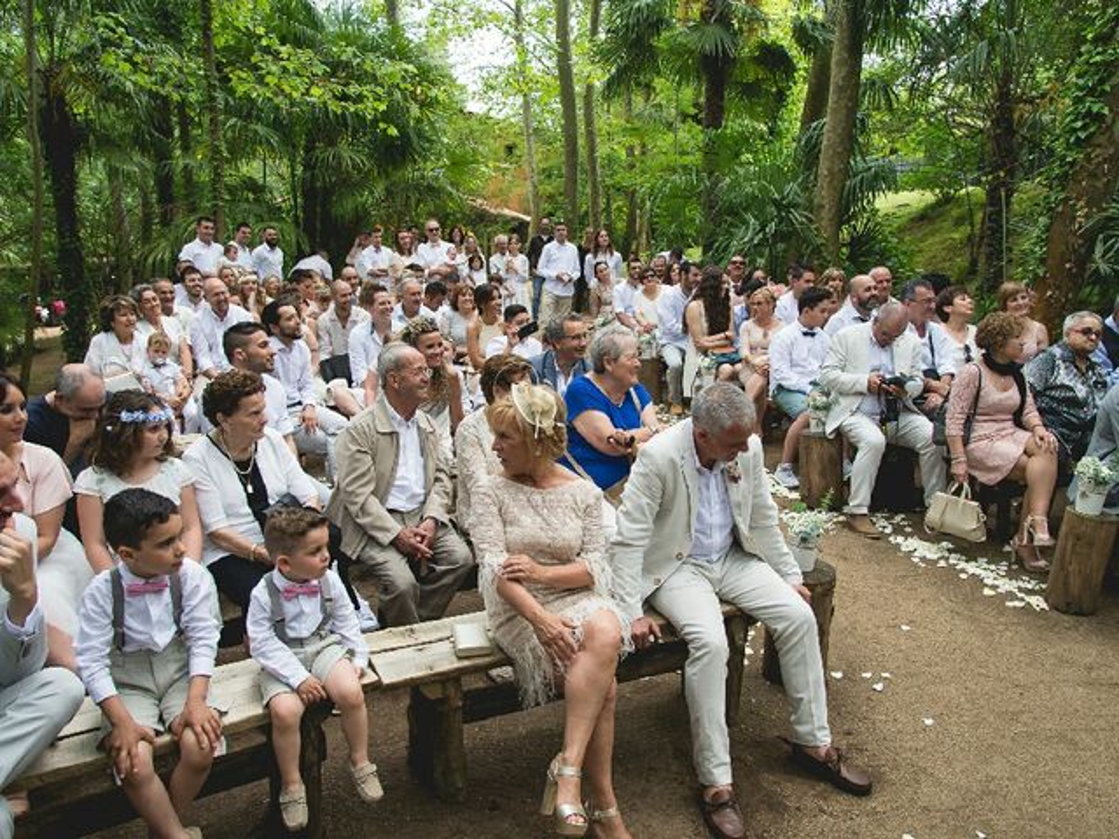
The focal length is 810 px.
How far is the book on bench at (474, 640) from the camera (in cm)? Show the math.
Endpoints: (451, 640), (490, 640)
Real size ~ 15.2 cm
Size in the image = 490 - 451 = 39 px
Depth = focal length * real size / size in the image = 810 * 15.2 / 39 = 315.7 cm
